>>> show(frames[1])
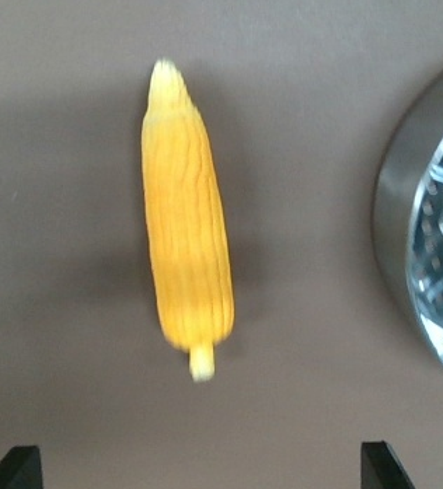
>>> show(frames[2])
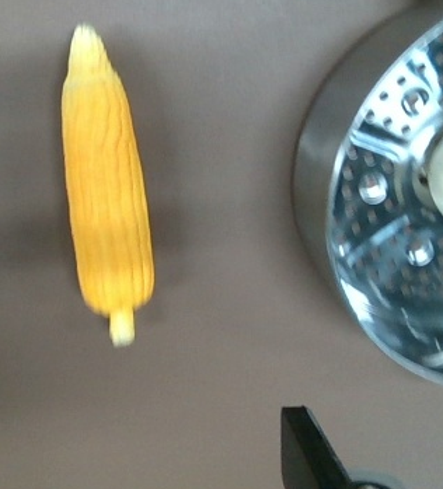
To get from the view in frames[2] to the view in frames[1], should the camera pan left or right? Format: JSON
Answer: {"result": "left"}
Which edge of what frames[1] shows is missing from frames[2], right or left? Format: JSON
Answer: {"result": "left"}
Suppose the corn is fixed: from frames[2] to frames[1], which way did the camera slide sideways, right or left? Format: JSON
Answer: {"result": "left"}
